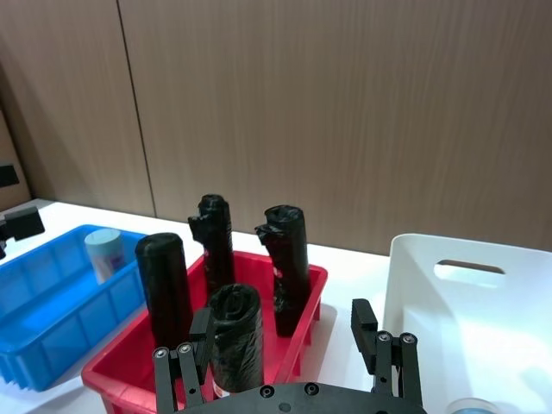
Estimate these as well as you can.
The spot at pixel x=97, y=319 lies at roughly 16 in from the camera.
The z-distance from the camera to the spot at pixel x=265, y=328 is 17 in.
Checking the spot at pixel x=59, y=242 against the spot at pixel x=170, y=53, the one with less depth is the spot at pixel x=59, y=242.
The difference in camera distance, the spot at pixel x=235, y=47 minus the spot at pixel x=205, y=350, is 16 in.
The image puts the spot at pixel x=276, y=176 at a depth of 25 in.
In the real scene, the spot at pixel x=97, y=319 and the spot at pixel x=265, y=328 are separated by 8 in, point to point.
